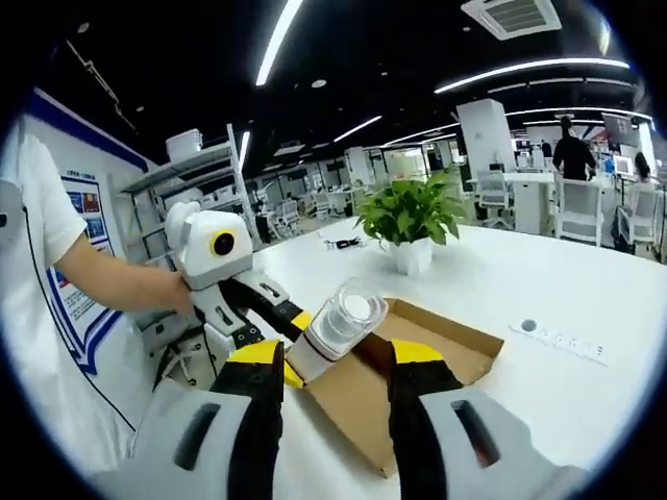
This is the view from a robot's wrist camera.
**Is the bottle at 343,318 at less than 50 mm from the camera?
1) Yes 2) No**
2

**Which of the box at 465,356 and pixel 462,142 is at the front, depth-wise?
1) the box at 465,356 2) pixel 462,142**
1

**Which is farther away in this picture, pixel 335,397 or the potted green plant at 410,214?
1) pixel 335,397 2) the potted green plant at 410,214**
2

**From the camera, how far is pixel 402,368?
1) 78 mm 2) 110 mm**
1

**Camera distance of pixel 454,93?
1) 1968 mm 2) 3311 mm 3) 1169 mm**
2

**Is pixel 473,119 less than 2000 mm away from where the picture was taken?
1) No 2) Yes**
1

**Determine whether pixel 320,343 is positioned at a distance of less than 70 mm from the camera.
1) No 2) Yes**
1

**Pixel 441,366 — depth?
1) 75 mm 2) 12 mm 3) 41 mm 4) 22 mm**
1

